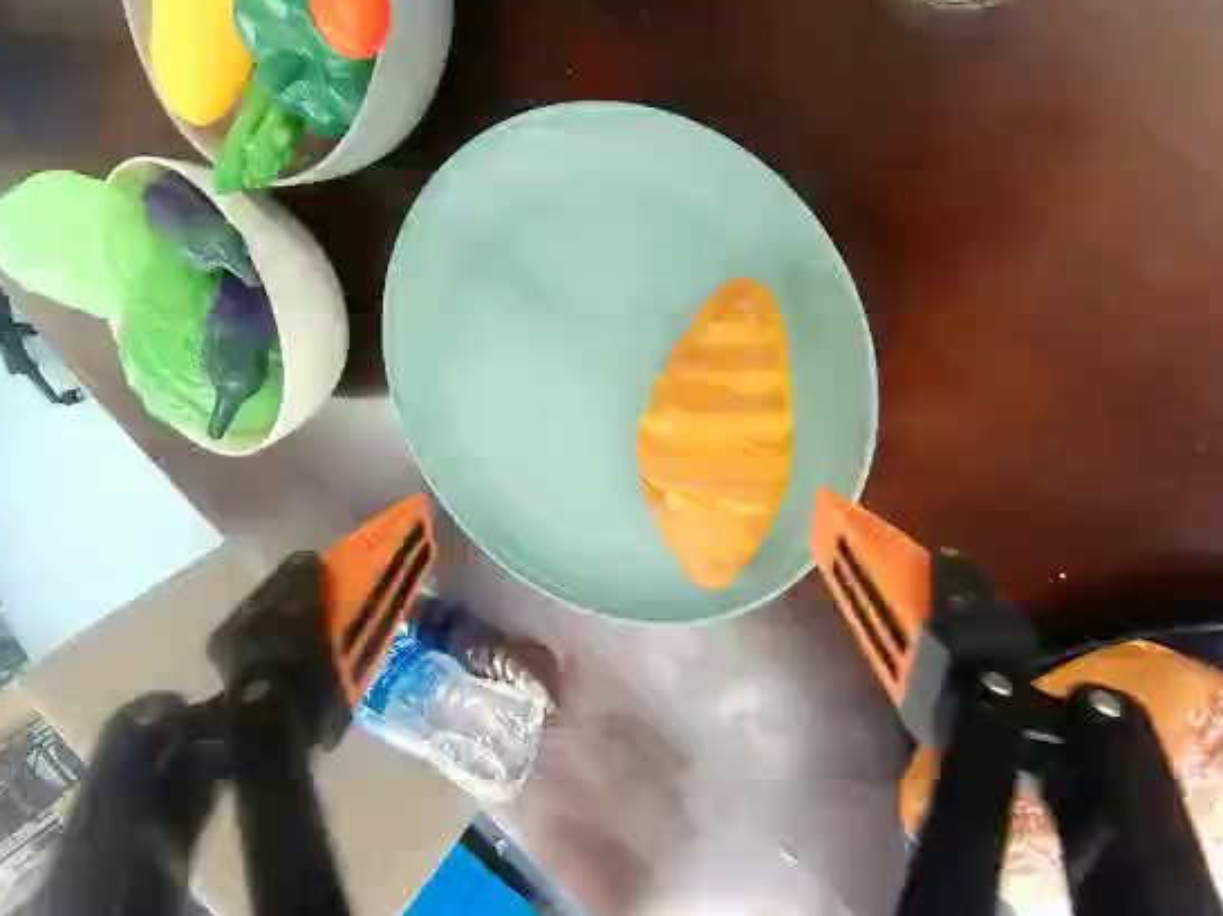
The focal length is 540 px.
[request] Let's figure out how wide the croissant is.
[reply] ~6.3 cm.
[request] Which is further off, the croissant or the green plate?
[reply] The green plate.
